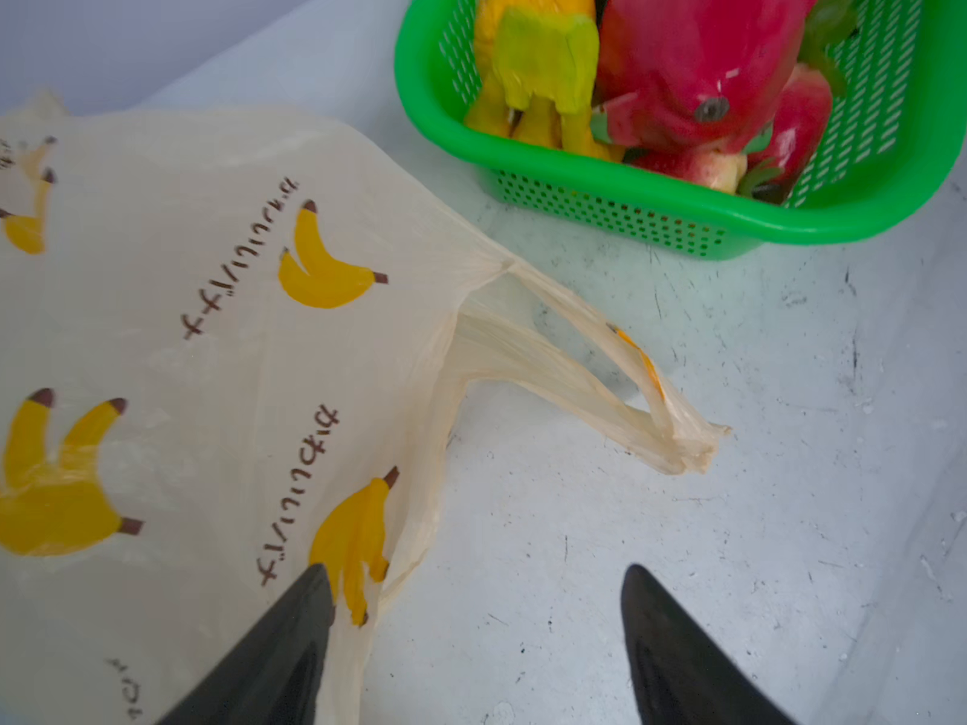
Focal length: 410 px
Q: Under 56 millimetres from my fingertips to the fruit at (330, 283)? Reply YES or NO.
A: NO
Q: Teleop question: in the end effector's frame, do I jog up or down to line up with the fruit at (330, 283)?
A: up
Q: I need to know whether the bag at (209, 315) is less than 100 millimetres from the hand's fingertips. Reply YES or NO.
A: NO
